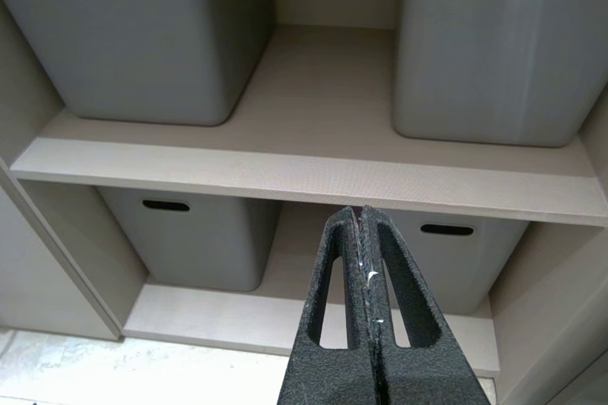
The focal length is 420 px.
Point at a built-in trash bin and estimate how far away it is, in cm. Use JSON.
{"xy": [148, 60], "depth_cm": 48.9}
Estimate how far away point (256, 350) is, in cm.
82.3
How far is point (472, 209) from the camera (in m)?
0.471
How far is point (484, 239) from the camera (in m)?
0.641
